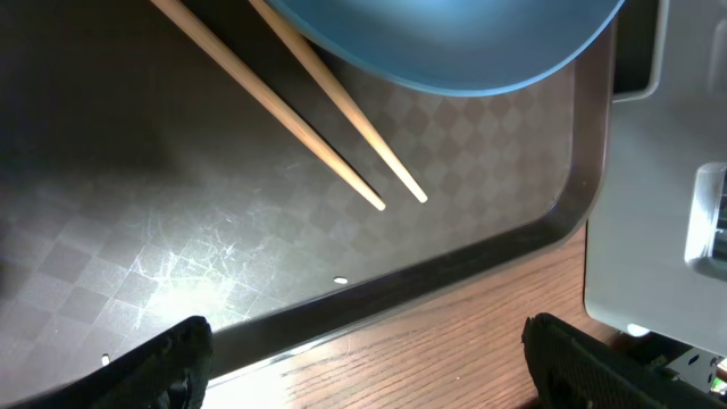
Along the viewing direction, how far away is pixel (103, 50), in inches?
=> 4.7 in
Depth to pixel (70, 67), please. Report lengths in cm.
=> 11.8 cm
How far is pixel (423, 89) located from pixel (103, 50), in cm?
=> 10.6 cm
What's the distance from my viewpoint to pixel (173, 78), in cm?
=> 13.0 cm
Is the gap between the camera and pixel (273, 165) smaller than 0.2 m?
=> Yep
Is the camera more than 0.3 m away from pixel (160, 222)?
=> Nope
